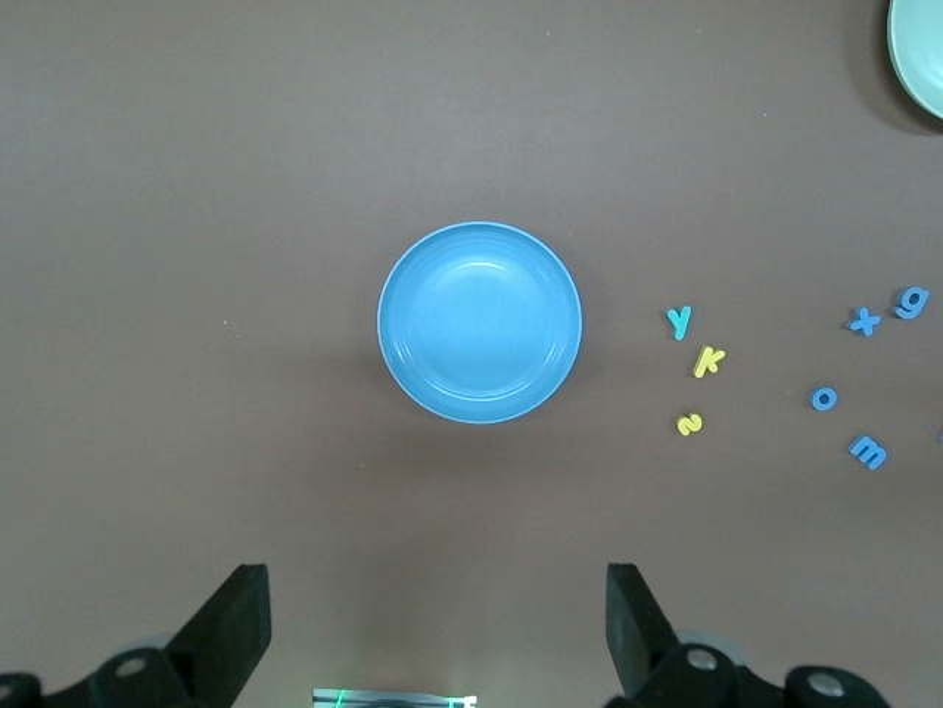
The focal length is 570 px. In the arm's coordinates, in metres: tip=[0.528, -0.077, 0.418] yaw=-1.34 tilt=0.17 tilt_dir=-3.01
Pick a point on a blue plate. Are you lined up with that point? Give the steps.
Blue plate: pixel (479, 317)
Going straight down, the gripper lands at: (472, 316)
Error right in the picture ≈ 0.007 m
Error up in the picture ≈ -0.002 m
Picture right, in the arm's axes = (cos(yaw), sin(yaw)) = (cos(-1.34), sin(-1.34)) = (0.229, -0.973)
Picture up, in the arm's axes = (-sin(yaw), cos(yaw)) = (0.973, 0.229)
Move = error right × picture right + error up × picture up = 0.007 × (0.229, -0.973) + (-0.002) × (0.973, 0.229) = (0.000, -0.007) m
New position = tip + move = (0.528, -0.077) + (0.000, -0.007) = (0.528, -0.084) m
Distance to move = √(0.000² + (-0.007)²) = 0.007 m
Lined up (within 0.02 m)? 0.007 < 0.02, so yes
